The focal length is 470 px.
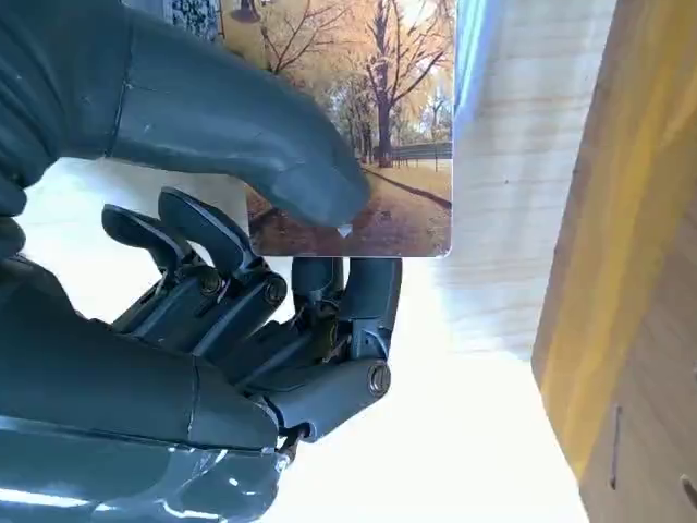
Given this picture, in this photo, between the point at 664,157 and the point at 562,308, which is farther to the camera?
the point at 562,308

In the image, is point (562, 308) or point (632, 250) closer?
point (632, 250)

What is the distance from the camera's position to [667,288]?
0.369 feet

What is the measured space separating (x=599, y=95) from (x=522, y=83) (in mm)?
23

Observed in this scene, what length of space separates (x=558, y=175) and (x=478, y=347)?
0.08 meters

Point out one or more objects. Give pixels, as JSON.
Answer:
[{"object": "card", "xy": [367, 121]}]

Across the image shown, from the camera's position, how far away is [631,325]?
0.423 ft

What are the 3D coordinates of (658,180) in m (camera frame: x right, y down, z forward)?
(0.076, -0.020, 0.115)

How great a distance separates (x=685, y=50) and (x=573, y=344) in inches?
3.95

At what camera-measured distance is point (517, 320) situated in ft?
0.66

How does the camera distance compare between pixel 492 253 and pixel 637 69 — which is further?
pixel 492 253

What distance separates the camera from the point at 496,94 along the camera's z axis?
0.482 feet

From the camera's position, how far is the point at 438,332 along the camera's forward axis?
0.21 meters

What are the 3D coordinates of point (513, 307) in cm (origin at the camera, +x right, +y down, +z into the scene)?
(6.9, 1.9, 19.7)

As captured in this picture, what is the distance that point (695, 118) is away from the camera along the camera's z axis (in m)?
0.10

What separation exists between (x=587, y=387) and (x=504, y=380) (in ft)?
0.22

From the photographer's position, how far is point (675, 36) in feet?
0.35

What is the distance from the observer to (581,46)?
13.9 cm
